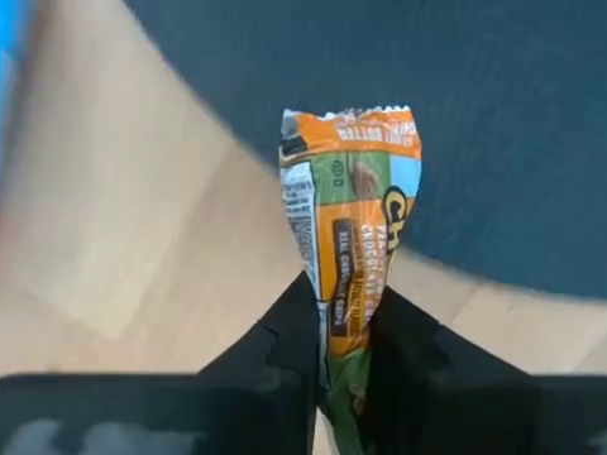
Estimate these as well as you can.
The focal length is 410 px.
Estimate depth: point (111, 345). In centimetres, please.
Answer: 14.6 cm, roughly.
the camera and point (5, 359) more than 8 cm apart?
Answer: yes
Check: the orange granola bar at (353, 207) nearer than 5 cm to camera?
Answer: no
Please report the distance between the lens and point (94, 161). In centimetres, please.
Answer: Point (94, 161) sits about 13.0 cm away.
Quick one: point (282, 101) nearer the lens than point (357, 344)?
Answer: no
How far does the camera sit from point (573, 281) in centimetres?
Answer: It's 13.0 cm away.
